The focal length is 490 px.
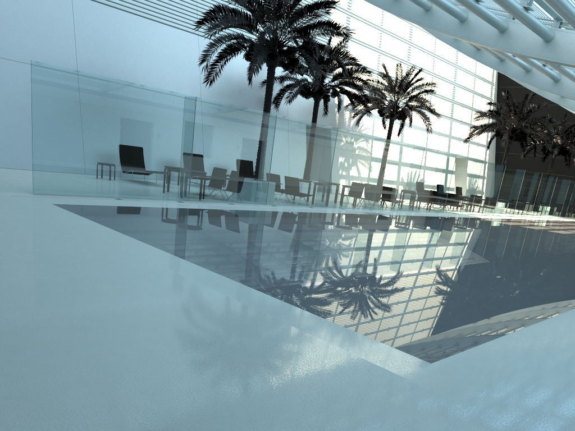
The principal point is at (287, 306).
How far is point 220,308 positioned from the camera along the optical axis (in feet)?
15.5

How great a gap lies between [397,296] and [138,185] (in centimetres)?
825

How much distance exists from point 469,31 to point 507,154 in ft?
67.7

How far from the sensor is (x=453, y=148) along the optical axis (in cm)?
3517

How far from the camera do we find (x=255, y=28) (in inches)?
560

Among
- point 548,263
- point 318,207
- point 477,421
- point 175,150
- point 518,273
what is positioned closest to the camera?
point 477,421

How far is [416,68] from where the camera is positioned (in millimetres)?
30967

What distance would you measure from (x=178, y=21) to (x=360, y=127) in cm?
1194

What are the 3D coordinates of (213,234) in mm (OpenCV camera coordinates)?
(-1350, -1312, 8952)

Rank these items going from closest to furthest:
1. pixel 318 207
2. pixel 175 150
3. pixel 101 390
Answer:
pixel 101 390 < pixel 175 150 < pixel 318 207

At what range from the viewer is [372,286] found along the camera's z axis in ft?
21.9

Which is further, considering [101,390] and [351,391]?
[351,391]

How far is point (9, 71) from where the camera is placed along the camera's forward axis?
49.5 ft

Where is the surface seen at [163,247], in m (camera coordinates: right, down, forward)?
(-1.86, -0.89, 7.32)

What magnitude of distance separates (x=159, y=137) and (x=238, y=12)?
4998 millimetres

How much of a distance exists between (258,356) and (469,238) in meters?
12.0

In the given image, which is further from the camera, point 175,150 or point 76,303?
point 175,150

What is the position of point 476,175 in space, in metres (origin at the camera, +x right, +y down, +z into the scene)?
(9.39, -6.52, 24.32)

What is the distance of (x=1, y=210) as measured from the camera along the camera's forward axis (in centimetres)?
822

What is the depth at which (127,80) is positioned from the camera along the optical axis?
17.8 m

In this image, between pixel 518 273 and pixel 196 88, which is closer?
pixel 518 273

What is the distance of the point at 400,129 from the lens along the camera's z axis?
26975 millimetres

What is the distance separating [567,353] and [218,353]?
3.49 metres
